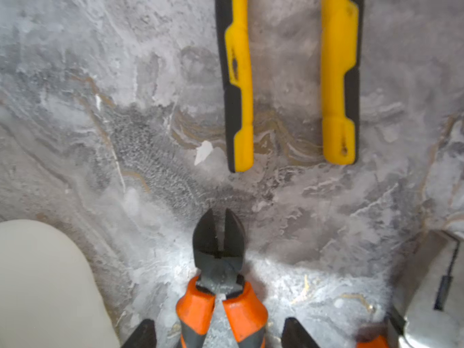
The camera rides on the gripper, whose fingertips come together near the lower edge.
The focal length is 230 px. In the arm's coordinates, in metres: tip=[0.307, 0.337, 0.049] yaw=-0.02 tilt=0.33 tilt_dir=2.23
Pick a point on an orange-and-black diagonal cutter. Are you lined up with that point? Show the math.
Orange-and-black diagonal cutter: at (219, 279)
Going straight down, the gripper lands at: (230, 306)
Offset right in the picture ≈ -0.007 m
Offset up in the picture ≈ 0.011 m
Picture right, in the arm's axes = (cos(yaw), sin(yaw)) = (cos(-0.02), sin(-0.02)) = (1.000, -0.020)
Picture up, in the arm's axes = (-sin(yaw), cos(yaw)) = (0.020, 1.000)
Move = offset right × picture right + offset up × picture up = -0.007 × (1.000, -0.020) + 0.011 × (0.020, 1.000) = (-0.007, 0.011) m
Target = tip + move = (0.307, 0.337) + (-0.007, 0.011) = (0.300, 0.348) m
Length of the move = √((-0.007)² + 0.011²) = 0.013 m
Lined up (within 0.02 m)? 0.013 < 0.02, so yes
